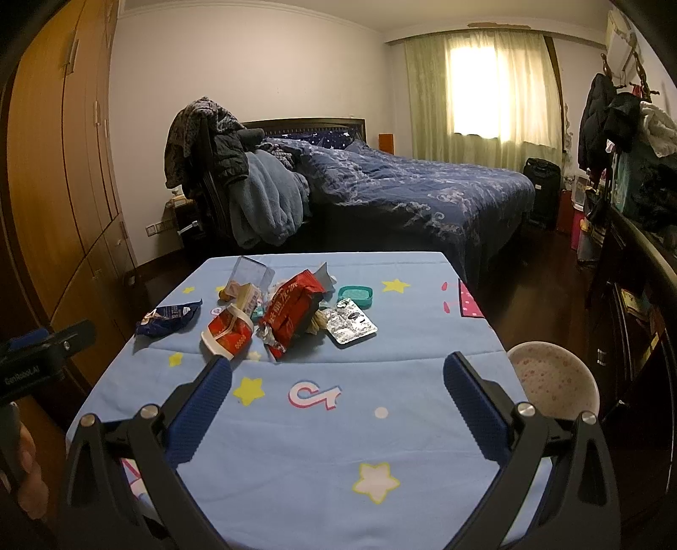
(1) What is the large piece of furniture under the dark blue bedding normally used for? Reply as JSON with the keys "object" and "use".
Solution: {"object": "bed", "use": "sleeping and resting"}
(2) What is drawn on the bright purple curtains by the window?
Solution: The curtains are pale green, not purple.
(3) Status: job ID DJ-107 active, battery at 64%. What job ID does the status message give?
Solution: The job ID given is DJ-107.
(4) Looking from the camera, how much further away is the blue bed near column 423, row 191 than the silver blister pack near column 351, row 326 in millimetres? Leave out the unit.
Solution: 479
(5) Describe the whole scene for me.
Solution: A bedroom is seen from behind a gripper's two dark jaws, facing a table with a light blue star-patterned cloth. A small pile of wrappers, packs and other small items sits on the table. Behind it are a bed with dark blue bedding, a chair piled with clothes and a curtained window.
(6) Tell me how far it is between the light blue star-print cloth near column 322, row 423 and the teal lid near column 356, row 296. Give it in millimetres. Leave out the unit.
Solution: 214
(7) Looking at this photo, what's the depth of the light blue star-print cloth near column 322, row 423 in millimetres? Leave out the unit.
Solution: 224
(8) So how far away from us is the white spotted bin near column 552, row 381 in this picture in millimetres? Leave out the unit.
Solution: 362
